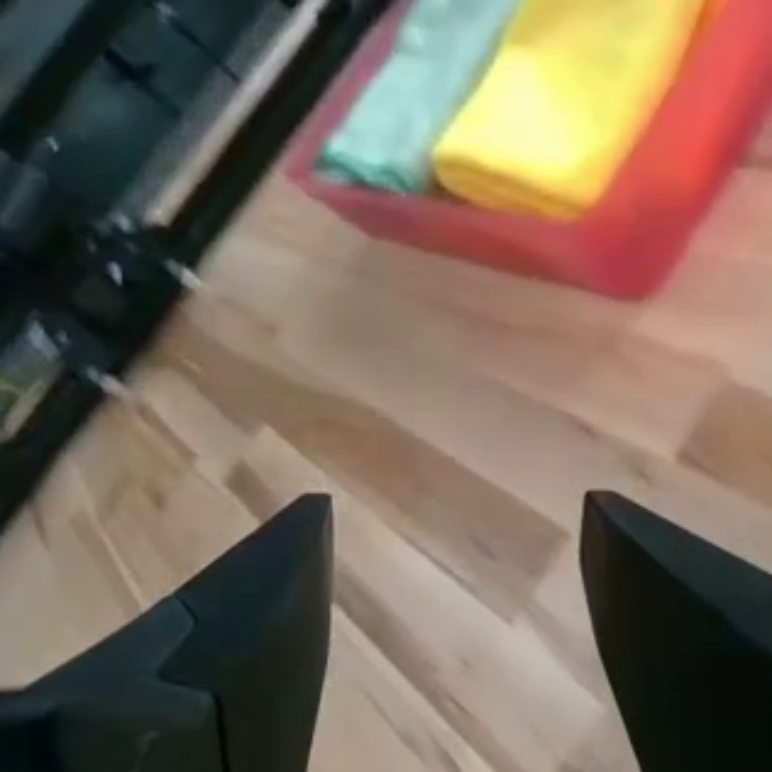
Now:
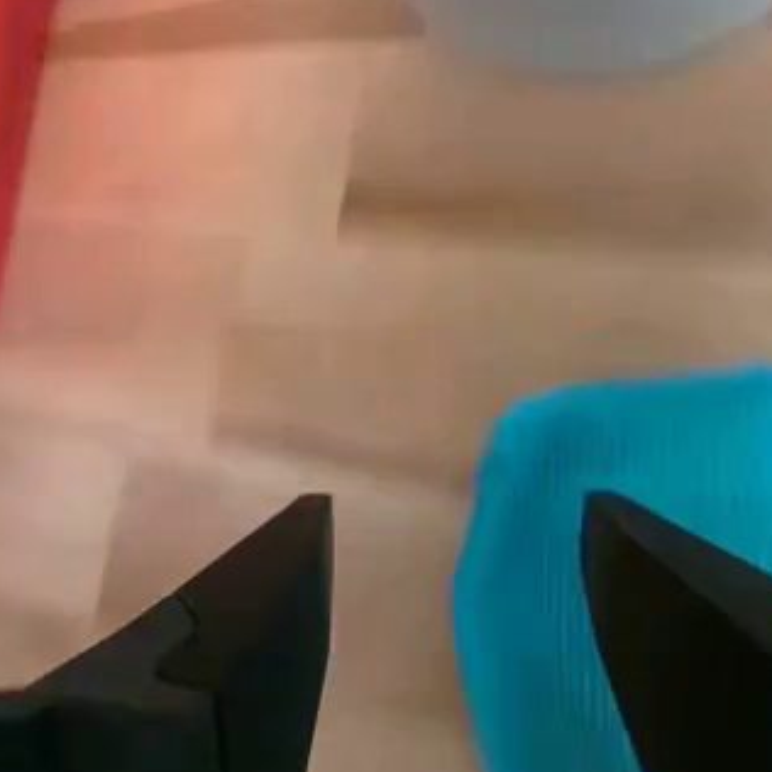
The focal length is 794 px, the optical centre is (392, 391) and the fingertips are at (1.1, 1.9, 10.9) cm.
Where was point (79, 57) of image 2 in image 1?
[763, 169]
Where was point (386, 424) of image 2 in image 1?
out of view
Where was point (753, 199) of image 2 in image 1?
out of view
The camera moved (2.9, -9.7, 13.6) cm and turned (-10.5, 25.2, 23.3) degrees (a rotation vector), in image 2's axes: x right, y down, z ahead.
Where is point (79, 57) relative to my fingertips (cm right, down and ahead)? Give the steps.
In image 1: (763, 169)
Lens distortion: small
With the camera's turn undone = (763, 169) rotated by (10.5, -25.2, -23.3) degrees = (266, -36)
Disparity in x = 266 - 79 = 187 px
Pixels from centre = 266 - 392 = -126 px
Depth = (focal length · move right - pixels from centre · move ahead) / disparity = (794 · 2.9 - (-126) · 13.6) / 187 = (2302.6 - (-1713.6)) / 187 = 4016.2 / 187 = 21.5 cm
Right of the camera = (x - centre x) · depth / focal length = (79 - 392) · 21.5 / 794 = -8.5 cm
Down from the camera = (y - centre y) · depth / focal length = (57 - 391) · 21.5 / 794 = -9.0 cm
From the fingertips = (right, down, depth) - fingertips = (-8.5, -9.0, 21.5) - (1.1, 1.9, 10.9) = (-9.6, -10.9, 10.6) cm
Between the fingers? no
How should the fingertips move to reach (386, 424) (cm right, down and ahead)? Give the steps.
In image 1: out of view, so can't triangulate
Depth by eye ≈ 15.6 cm
Right of the camera = (x - centre x) · depth / focal length = (386 - 392) · 15.6 / 794 = -0.1 cm
Down from the camera = (y - centre y) · depth / focal length = (424 - 391) · 15.6 / 794 = 0.6 cm
From the fingertips = (right, down, depth) - fingertips = (-0.1, 0.6, 15.6) - (1.1, 1.9, 10.9) = (-1.2, -1.3, 4.7) cm
Between the fingers? no
